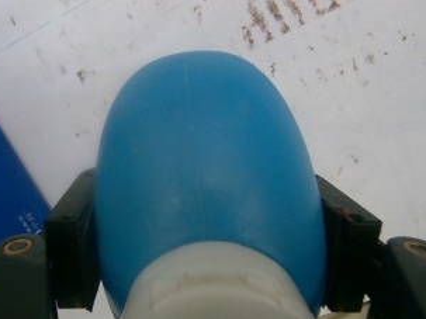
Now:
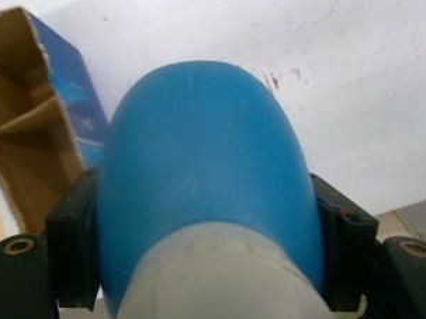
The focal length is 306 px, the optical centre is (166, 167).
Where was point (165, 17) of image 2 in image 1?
out of view
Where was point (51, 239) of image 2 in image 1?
on the gripper
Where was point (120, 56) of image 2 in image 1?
out of view
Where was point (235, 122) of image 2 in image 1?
moved
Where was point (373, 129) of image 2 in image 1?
out of view
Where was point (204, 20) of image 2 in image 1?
out of view
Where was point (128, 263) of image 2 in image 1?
on the gripper
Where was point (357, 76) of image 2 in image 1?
out of view
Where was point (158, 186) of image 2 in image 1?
moved
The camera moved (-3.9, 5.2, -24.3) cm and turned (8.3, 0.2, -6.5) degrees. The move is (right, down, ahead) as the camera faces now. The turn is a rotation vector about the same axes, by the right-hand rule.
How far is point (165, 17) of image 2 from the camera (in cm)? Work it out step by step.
Same point in image 1: out of view, so can't triangulate
Estimated depth: about 44.5 cm
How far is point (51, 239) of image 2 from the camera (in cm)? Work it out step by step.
Same point in image 1: it moves with the camera, so can't triangulate
Estimated depth: about 7.5 cm
